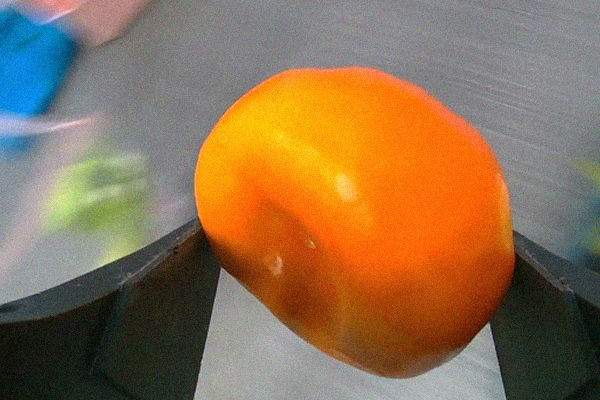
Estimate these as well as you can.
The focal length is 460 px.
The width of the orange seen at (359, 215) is 7.7 cm.
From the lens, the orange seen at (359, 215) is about 8.9 cm away.
